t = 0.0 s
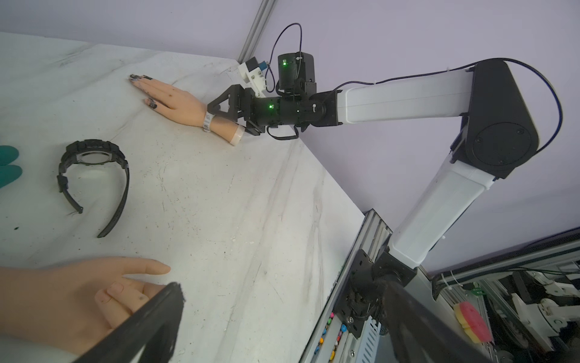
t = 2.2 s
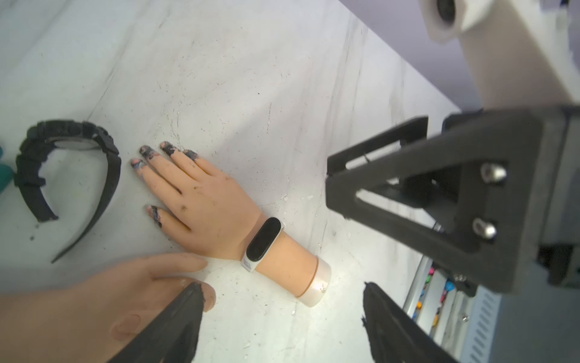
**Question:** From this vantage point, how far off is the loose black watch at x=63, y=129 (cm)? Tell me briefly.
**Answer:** Depth: 19.5 cm.

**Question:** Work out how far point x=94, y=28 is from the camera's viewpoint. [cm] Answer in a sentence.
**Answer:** It's roughly 28.7 cm from the lens.

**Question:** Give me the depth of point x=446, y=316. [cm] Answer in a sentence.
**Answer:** The depth is 29.1 cm.

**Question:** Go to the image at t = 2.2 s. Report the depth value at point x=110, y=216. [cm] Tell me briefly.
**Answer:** 22.3 cm from the camera.

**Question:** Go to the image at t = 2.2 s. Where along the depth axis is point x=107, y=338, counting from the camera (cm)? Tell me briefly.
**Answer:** About 15.6 cm from the camera.

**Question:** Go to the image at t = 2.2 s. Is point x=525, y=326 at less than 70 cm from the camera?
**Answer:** Yes

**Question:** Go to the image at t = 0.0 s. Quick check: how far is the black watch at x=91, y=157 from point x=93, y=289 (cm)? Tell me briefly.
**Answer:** Straight line: 19.5 cm.

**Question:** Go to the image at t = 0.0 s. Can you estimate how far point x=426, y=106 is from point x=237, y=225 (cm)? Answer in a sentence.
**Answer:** I get 36.9 cm.

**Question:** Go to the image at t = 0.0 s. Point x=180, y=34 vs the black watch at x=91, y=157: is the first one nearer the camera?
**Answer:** No

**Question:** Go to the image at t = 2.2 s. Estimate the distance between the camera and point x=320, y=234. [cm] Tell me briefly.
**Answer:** Roughly 27.9 cm.

